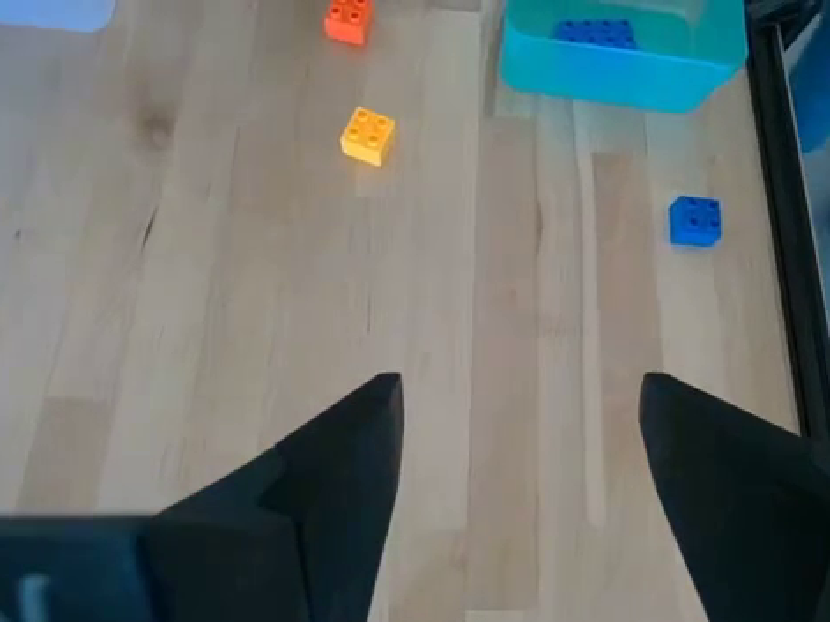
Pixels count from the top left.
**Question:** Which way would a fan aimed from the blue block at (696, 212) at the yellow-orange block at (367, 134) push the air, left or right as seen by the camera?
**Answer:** Left

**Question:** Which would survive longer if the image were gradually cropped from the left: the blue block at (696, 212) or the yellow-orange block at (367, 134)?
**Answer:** The blue block

